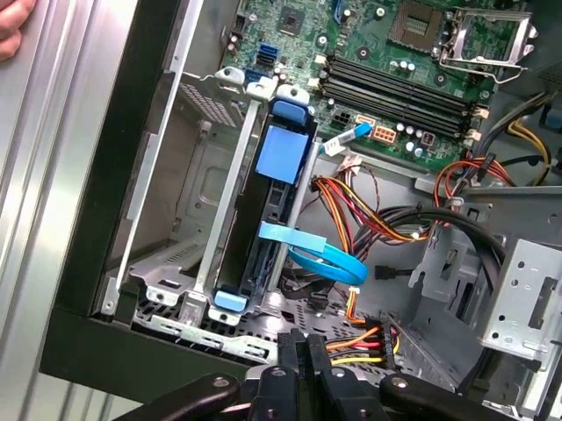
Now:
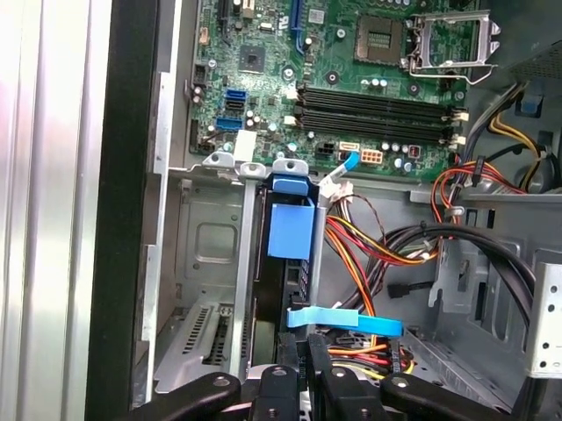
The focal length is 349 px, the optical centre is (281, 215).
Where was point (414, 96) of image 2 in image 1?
[440, 87]
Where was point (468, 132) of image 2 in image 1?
[486, 132]
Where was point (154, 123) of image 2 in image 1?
[179, 25]
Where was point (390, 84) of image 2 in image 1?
[418, 70]
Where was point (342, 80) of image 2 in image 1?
[373, 57]
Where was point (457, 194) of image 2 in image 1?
[461, 188]
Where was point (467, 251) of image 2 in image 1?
[458, 241]
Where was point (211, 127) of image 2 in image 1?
hidden
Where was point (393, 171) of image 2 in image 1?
[404, 154]
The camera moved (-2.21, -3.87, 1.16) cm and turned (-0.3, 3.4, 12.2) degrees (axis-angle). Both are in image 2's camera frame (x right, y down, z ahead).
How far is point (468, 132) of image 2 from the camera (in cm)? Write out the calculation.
Match in image 1: (486, 132)
Lens distortion: small
With the camera's turn undone = (486, 132) rotated by (0.3, -3.4, -12.2) degrees = (438, 95)
Shift in y = 95 - 132 = -37 px
Pixels from centre = 95 - 215 = -120 px
Depth = (focal length * move down - pixels from centre * move ahead) / shift = (349 * (-3.87) - (-120) * 1.16) / (-37) = (-1350.63 - (-139.2)) / (-37) = -1211.43 / (-37) = 32.7 cm
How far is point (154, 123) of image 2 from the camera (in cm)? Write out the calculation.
Match in image 1: (179, 25)
Lens distortion: small
With the camera's turn undone = (179, 25) rotated by (0.3, -3.4, -12.2) degrees = (117, 47)
Shift in y = 47 - 123 = -76 px
Pixels from centre = 47 - 215 = -168 px
Depth = (focal length * move down - pixels from centre * move ahead) / shift = (349 * (-3.87) - (-168) * 1.16) / (-76) = (-1350.63 - (-194.88)) / (-76) = -1155.75 / (-76) = 15.2 cm
